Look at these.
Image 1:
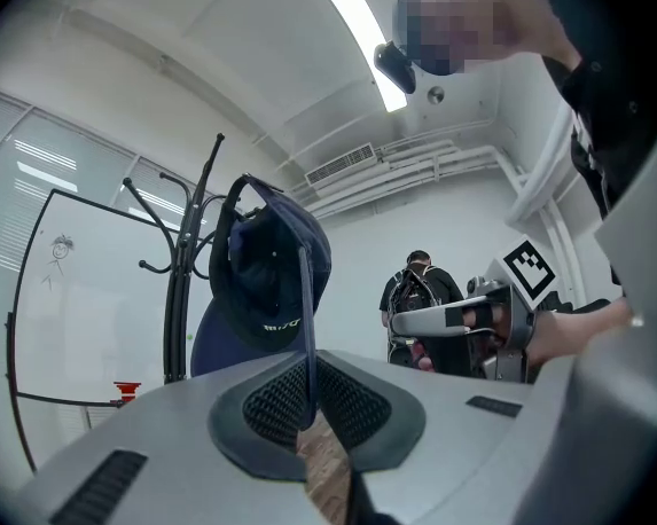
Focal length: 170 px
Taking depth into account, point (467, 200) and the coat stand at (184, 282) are 2.73 meters apart.
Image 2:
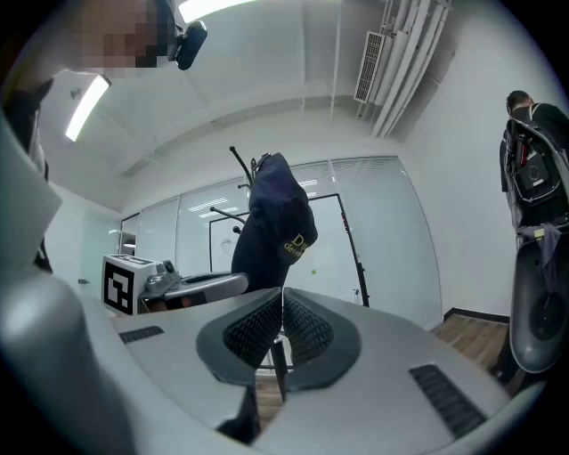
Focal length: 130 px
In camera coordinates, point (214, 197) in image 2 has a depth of 1.62 meters.
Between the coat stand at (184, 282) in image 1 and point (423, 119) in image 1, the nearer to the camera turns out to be the coat stand at (184, 282) in image 1.
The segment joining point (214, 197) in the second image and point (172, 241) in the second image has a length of 0.88 meters.
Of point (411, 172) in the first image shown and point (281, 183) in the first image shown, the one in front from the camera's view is point (411, 172) in the first image shown.
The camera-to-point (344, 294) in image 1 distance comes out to 2.24 meters.
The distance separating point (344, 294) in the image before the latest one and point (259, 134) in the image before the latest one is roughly 2.46 meters.
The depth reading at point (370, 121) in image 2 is 1.61 meters.
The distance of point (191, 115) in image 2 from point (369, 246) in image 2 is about 3.12 meters.
